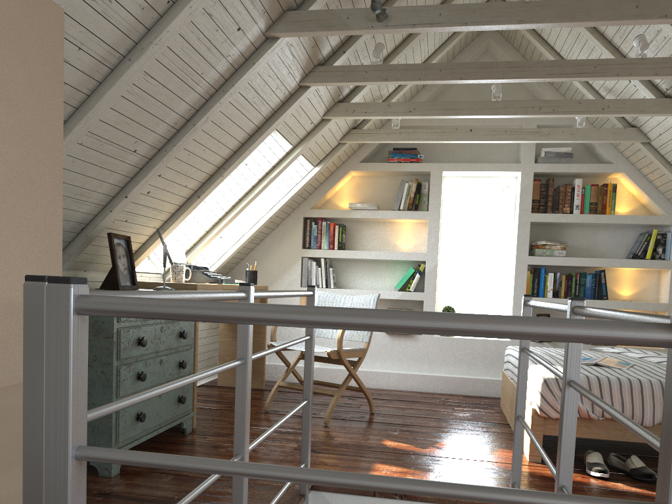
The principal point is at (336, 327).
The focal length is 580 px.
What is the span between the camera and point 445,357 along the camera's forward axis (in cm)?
469

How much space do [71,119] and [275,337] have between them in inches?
77.3

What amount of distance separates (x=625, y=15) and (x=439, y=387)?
9.78 ft

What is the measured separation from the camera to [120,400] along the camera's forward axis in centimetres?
91

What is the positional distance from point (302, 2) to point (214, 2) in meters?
0.53

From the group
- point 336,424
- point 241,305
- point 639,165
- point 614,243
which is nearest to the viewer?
point 241,305

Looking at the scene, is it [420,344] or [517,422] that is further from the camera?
[420,344]

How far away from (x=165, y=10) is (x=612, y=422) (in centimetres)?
258

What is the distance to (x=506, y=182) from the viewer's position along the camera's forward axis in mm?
4714

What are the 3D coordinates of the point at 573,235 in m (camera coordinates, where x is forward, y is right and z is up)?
(4.65, 1.92, 0.73)

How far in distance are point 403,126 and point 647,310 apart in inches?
93.6

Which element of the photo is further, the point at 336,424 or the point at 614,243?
the point at 614,243

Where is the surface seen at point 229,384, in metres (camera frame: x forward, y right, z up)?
(4.53, -0.84, -0.45)

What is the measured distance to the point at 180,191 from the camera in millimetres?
3075

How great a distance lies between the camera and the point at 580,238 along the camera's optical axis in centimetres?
464

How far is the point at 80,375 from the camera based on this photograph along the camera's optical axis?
2.15ft

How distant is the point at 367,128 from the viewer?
4.43 m

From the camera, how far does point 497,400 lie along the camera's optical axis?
14.6 ft

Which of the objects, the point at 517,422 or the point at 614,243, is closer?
the point at 517,422

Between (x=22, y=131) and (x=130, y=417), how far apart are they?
1.37 metres

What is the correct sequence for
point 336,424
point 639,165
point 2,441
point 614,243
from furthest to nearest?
point 614,243 → point 639,165 → point 336,424 → point 2,441

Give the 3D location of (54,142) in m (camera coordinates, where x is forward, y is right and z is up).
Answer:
(1.55, -0.76, 0.50)

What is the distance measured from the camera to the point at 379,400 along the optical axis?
424cm
